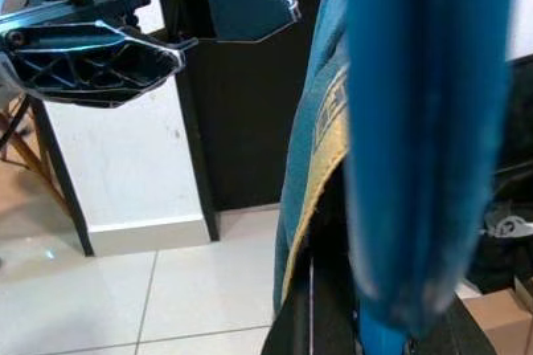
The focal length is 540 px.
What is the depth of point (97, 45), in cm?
19.8
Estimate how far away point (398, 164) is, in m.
0.064
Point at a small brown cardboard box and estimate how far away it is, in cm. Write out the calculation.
Position in the image: (497, 311)
Endpoints: (489, 295), (524, 352)
Span in the image = sqrt((524 - 489)^2 + (352 - 295)^2) = 67 px
Real span: about 12.7 cm
Distance = focal length * real span / span in the image = 540 * 12.7 / 67 = 102.4 cm
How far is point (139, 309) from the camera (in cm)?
131.6
